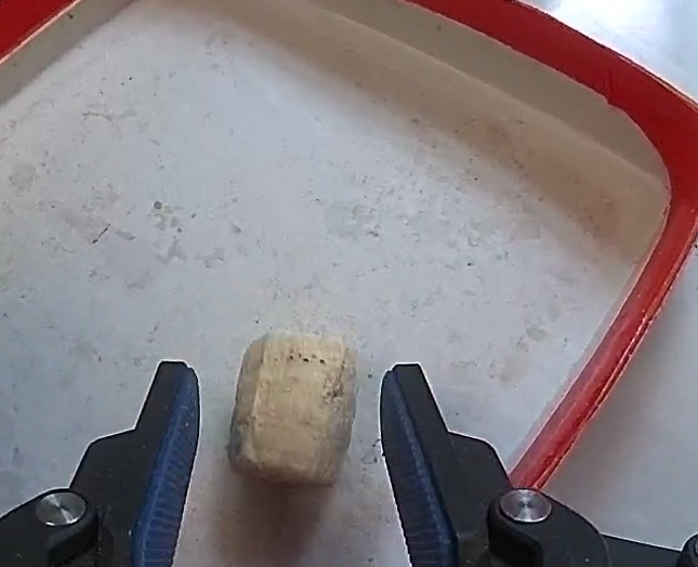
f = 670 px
Pixel (35, 519) lies at roughly 74 mm from the camera.
Pixel (60, 113) lies at roughly 195 mm from the camera.
Pixel (155, 5) lies at roughly 216 mm from the camera.
Pixel (405, 235) lies at roughly 163 mm from the camera.
Pixel (18, 339) lies at roughly 157 mm from the camera.
Pixel (415, 438) lies at roughly 104 mm from the camera.
The camera is separated from pixel (516, 280) by 156 mm.
The distance of pixel (415, 438) from pixel (516, 280) is about 64 mm.
